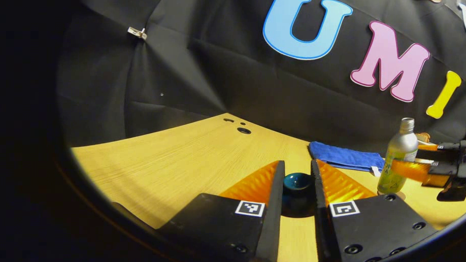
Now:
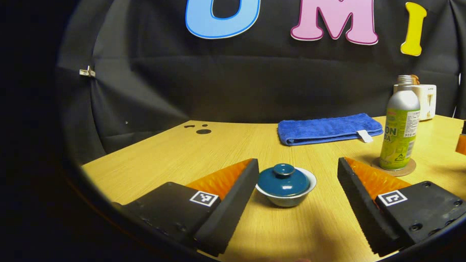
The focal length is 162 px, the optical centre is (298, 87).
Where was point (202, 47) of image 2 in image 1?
[270, 58]
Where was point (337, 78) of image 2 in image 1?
[369, 121]
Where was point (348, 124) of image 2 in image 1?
[366, 159]
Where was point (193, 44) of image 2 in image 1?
[262, 51]
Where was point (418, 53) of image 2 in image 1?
[438, 116]
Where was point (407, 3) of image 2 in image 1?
[448, 72]
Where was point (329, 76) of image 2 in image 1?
[364, 117]
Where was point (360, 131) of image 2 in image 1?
[373, 167]
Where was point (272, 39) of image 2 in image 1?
[334, 74]
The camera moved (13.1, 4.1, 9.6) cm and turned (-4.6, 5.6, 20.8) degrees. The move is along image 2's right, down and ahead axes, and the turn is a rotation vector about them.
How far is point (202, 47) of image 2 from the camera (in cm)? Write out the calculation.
Match in image 1: (270, 58)
Lens distortion: too large to triangulate
Depth by eye ≈ 49.7 cm
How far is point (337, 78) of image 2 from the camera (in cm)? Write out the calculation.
Match in image 1: (369, 121)
Lens distortion: too large to triangulate
Depth by eye ≈ 59.2 cm
